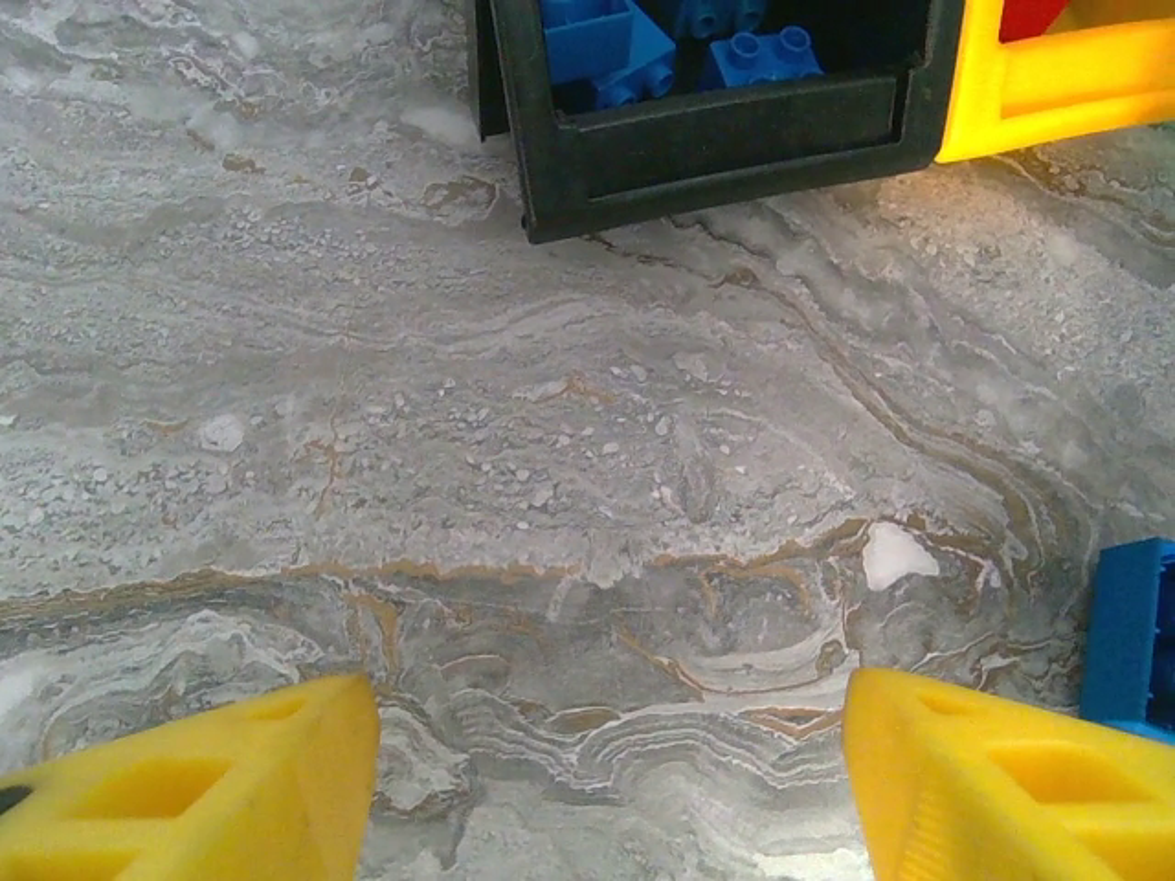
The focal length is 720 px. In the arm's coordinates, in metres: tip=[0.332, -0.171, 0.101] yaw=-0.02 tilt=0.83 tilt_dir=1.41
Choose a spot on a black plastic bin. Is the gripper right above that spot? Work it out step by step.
Black plastic bin: at (601, 169)
Where the gripper would land: (555, 716)
Error right in the picture ≈ 0.005 m
Error up in the picture ≈ 0.125 m
Picture right, in the arm's axes = (cos(yaw), sin(yaw)) = (cos(-0.02), sin(-0.02)) = (1.000, -0.020)
Picture up, in the arm's axes = (-sin(yaw), cos(yaw)) = (0.020, 1.000)
Move = error right * picture right + error up * picture up = 0.005 * (1.000, -0.020) + 0.125 * (0.020, 1.000) = (0.007, 0.125) m
Target = tip + move = (0.332, -0.171) + (0.007, 0.125) = (0.339, -0.046) m
Distance to move = sqrt(0.007^2 + 0.125^2) = 0.125 m
Lined up (within 0.02 m)? 0.125 >= 0.02, so no
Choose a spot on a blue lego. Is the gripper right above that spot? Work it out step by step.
Blue lego: at (748, 59)
Where the gripper would land: (555, 716)
Error right in the picture ≈ 0.049 m
Error up in the picture ≈ 0.178 m
Picture right, in the arm's axes = (cos(yaw), sin(yaw)) = (cos(-0.02), sin(-0.02)) = (1.000, -0.020)
Picture up, in the arm's axes = (-sin(yaw), cos(yaw)) = (0.020, 1.000)
Move = error right * picture right + error up * picture up = 0.049 * (1.000, -0.020) + 0.178 * (0.020, 1.000) = (0.053, 0.177) m
Target = tip + move = (0.332, -0.171) + (0.053, 0.177) = (0.385, 0.006) m
Distance to move = sqrt(0.053^2 + 0.177^2) = 0.185 m
Lined up (within 0.02 m)? 0.185 >= 0.02, so no
